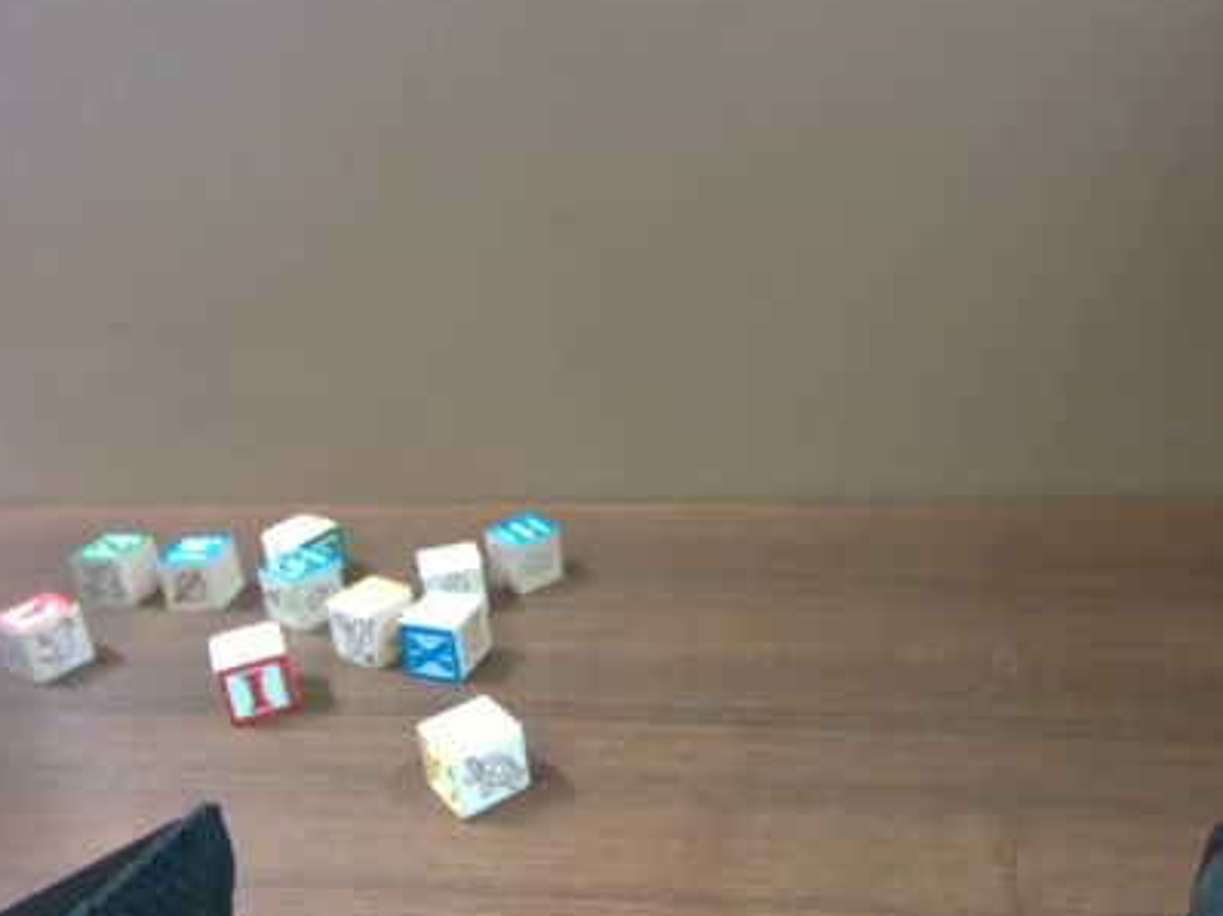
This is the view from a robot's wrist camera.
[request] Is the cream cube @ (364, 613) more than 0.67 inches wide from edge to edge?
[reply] Yes
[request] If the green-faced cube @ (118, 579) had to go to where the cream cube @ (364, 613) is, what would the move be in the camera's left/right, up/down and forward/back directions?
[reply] 6.2 inches to the right, then 0.4 inches down, then 2.6 inches back
